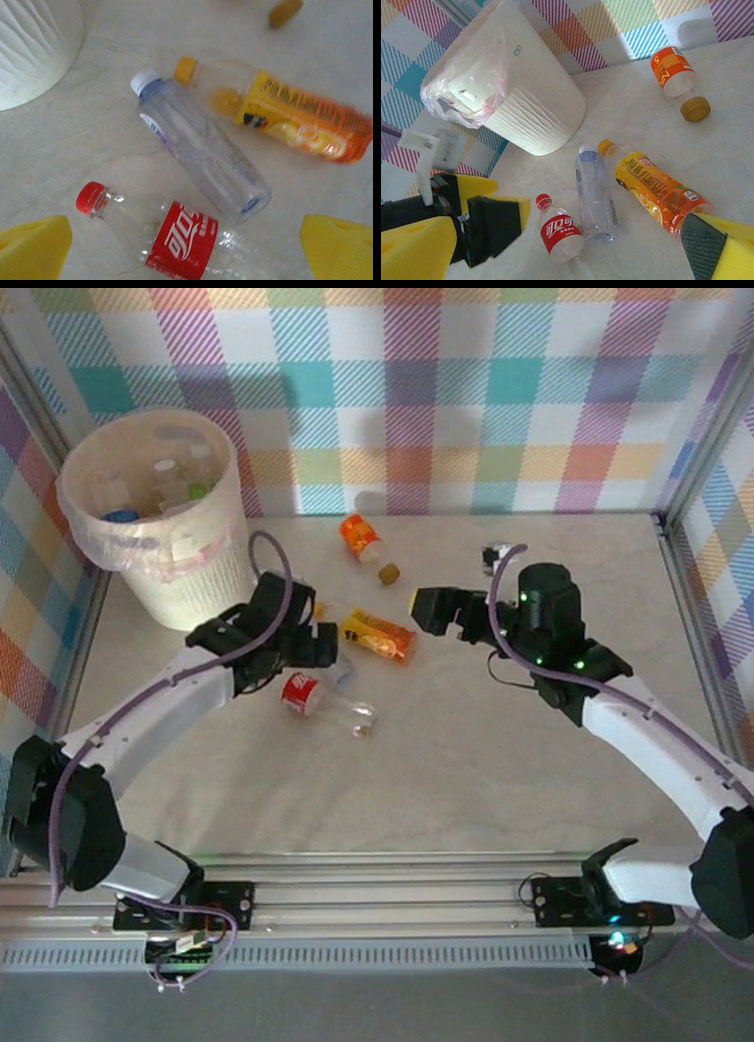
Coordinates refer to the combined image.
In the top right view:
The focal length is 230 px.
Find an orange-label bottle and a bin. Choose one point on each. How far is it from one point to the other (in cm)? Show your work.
Orange-label bottle: pixel (672, 72), depth ≈ 39.0 cm
Bin: pixel (539, 111), depth ≈ 48.4 cm
Gap in the image plane ≈ 24.5 cm
Depth gap = 48.4 − 39.0 = 9.4 cm
Total distance = √(gap in the image plane² + depth gap²) = √(24.5² + 9.4²) = 26.2 cm
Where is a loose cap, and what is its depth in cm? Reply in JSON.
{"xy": [696, 108], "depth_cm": 35.1}
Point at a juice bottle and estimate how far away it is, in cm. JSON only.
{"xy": [655, 189], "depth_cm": 29.7}
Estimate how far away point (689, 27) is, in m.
0.444
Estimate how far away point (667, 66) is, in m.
0.403
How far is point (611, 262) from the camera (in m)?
0.342
